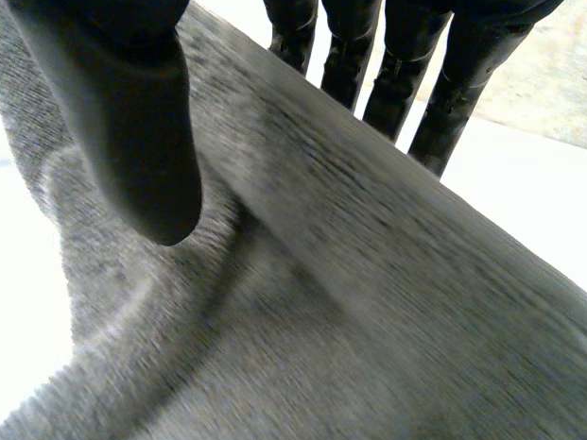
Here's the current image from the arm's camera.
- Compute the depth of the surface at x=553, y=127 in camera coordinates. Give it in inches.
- The depth is 21.3 inches.
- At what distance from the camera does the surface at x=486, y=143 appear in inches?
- Its depth is about 19.9 inches.
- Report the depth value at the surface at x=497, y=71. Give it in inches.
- Approximately 23.1 inches.
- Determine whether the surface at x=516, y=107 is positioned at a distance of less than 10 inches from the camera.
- no
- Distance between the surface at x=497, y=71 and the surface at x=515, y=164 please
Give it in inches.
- About 9.0 inches apart.
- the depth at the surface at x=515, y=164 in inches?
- About 17.6 inches from the camera.
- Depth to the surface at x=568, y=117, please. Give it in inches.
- Close to 20.6 inches.
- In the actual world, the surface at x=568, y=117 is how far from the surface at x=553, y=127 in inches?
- Approximately 0.9 inches.
